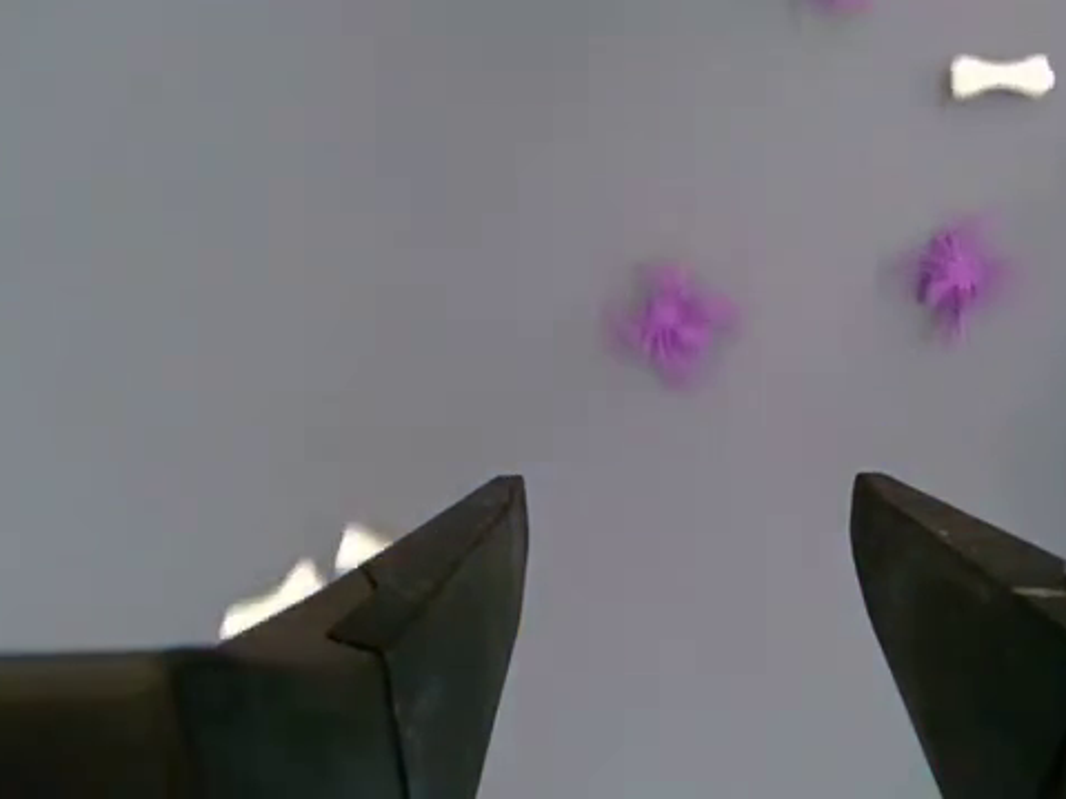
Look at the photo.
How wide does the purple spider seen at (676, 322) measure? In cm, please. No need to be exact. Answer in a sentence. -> A gripper closing on the purple spider seen at (676, 322) needs an opening of about 2 cm.
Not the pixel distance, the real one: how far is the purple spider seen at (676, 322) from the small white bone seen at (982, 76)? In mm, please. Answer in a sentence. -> The straight-line distance between the purple spider seen at (676, 322) and the small white bone seen at (982, 76) is 99 mm.
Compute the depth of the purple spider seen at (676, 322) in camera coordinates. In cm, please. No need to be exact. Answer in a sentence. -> In camera coordinates, the purple spider seen at (676, 322) has a depth of 18 cm.
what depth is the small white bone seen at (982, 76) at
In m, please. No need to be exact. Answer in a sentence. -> The distance between the lens and the small white bone seen at (982, 76) is 0.18 m.
